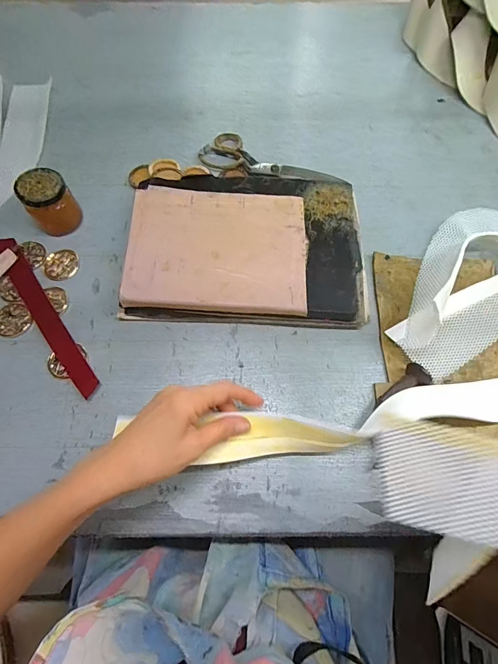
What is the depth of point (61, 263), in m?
0.455
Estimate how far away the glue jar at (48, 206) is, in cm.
45.3
